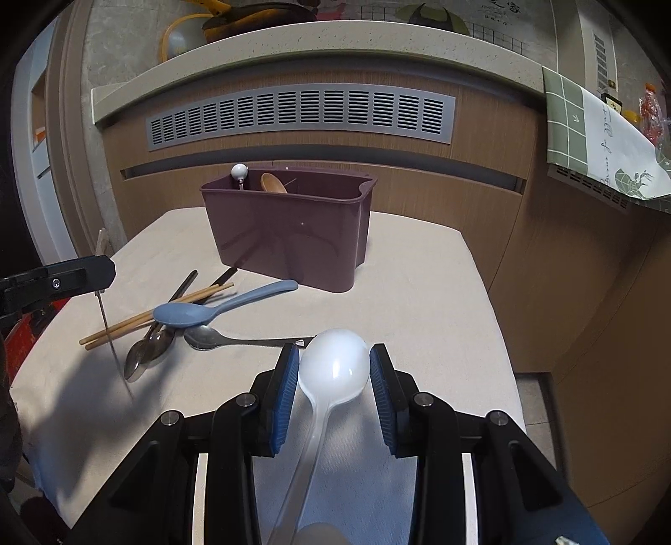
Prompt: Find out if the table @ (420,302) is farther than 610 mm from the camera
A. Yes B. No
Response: B. No

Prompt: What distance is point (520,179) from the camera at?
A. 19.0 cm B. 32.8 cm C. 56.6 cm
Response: B. 32.8 cm

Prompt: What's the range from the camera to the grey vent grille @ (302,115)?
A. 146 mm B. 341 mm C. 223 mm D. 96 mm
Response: B. 341 mm

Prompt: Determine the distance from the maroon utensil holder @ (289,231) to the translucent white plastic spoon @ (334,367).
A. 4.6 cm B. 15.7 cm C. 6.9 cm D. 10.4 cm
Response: B. 15.7 cm

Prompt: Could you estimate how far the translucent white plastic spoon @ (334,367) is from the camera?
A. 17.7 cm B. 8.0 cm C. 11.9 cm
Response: C. 11.9 cm

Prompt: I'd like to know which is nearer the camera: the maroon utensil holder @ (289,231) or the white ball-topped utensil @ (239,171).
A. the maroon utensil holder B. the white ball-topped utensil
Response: A. the maroon utensil holder

